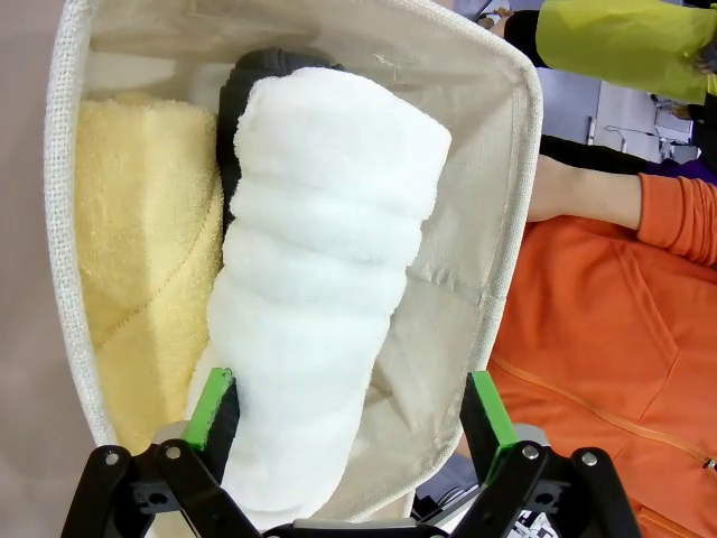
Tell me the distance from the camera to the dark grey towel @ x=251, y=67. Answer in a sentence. The distance between the lens and the dark grey towel @ x=251, y=67 is 17.8 centimeters.
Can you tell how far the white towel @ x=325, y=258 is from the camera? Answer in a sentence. Relative to the camera, the white towel @ x=325, y=258 sits at a depth of 13.9 centimeters.
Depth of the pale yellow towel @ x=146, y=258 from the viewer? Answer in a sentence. In this image, the depth of the pale yellow towel @ x=146, y=258 is roughly 15.8 centimeters.
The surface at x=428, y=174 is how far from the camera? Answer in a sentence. Looking through the camera, the surface at x=428, y=174 is about 14.9 centimeters away.
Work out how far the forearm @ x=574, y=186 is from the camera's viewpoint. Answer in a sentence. Judging by eye, the forearm @ x=574, y=186 is 46.0 centimeters from the camera.
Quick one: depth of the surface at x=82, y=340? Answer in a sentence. The camera is separated from the surface at x=82, y=340 by 9.8 centimeters.
